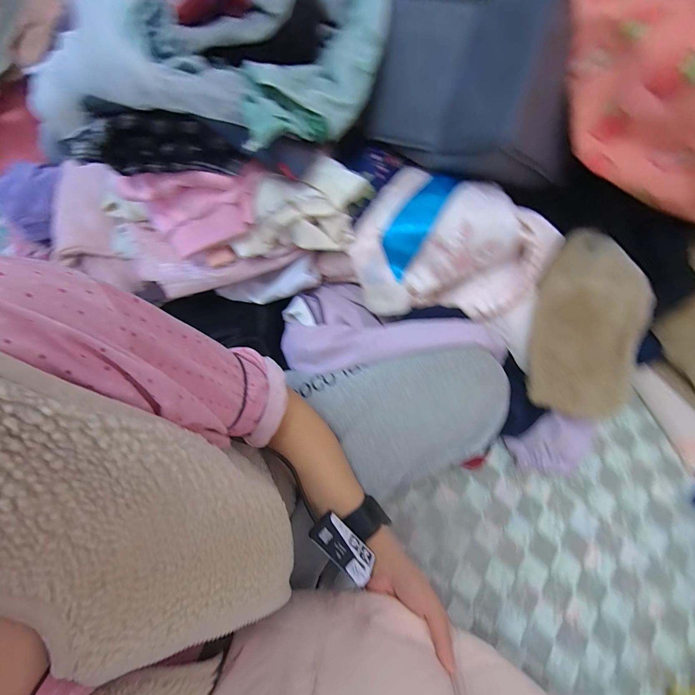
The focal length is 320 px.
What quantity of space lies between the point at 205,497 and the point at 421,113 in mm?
522

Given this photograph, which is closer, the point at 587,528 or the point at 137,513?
the point at 137,513

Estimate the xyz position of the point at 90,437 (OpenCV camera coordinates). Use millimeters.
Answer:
(-118, 41, 148)

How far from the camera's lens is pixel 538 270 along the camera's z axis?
0.444m

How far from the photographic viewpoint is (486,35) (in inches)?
15.42

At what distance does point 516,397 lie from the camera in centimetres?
50.1

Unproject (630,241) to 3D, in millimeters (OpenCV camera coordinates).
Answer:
(489, -182, 554)

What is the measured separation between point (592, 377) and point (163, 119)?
604 millimetres

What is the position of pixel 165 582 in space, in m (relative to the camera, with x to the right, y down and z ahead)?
(-0.118, 0.152, 0.209)

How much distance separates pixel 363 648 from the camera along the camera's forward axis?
0.300 m

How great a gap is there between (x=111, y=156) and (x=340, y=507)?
467 mm

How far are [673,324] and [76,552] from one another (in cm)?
73.5

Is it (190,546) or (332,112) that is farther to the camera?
(332,112)

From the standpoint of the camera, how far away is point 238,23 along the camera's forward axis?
0.383 m

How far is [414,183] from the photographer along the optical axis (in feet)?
1.560

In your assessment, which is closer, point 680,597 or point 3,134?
point 680,597

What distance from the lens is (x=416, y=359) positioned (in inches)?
16.99

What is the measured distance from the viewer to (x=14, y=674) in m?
0.157

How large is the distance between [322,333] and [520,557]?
45.5cm

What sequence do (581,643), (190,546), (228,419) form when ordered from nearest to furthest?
1. (190,546)
2. (228,419)
3. (581,643)

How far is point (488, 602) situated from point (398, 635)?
9.63 inches

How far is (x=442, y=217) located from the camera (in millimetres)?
433

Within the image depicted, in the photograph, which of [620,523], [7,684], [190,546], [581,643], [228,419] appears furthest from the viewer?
[620,523]
